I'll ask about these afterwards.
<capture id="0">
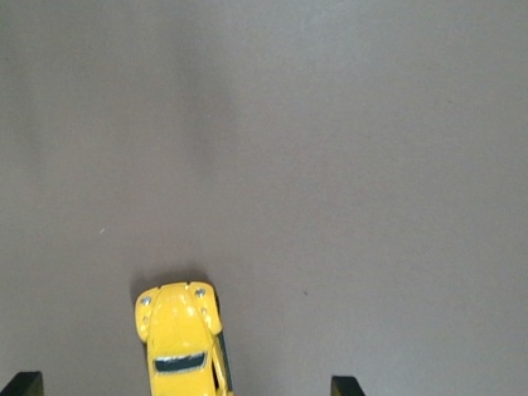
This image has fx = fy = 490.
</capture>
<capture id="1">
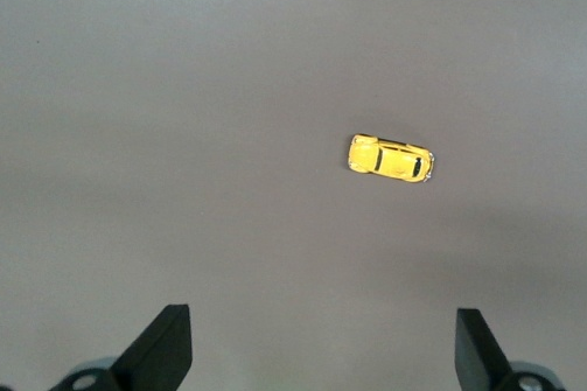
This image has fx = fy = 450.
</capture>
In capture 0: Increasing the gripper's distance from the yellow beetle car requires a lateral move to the right.
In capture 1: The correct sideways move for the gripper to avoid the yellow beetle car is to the left.
